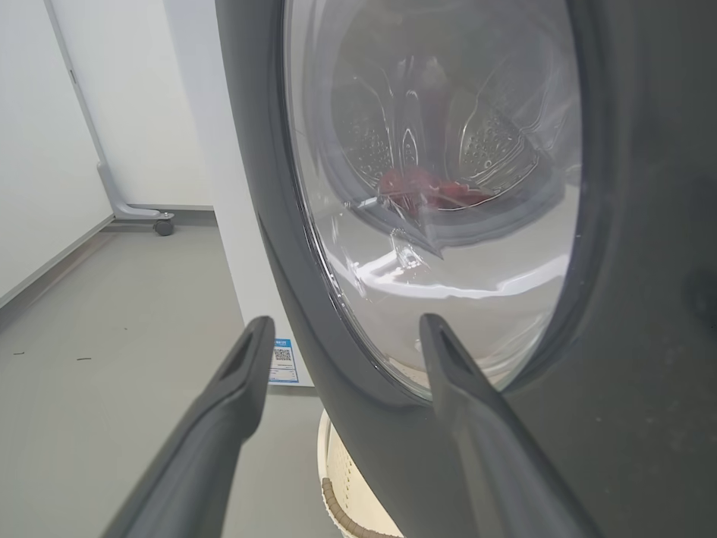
Comparing the surface at x=70, y=405 with the surface at x=77, y=274, the nearer to the camera is the surface at x=70, y=405.
The surface at x=165, y=207 appears at a camera distance of 107.2 cm.
The surface at x=51, y=384 has a depth from the camera of 62.6 cm.
Measured from the camera, the surface at x=113, y=465 is 51.0 cm away.
The picture puts the surface at x=290, y=443 at a depth of 54.3 cm.
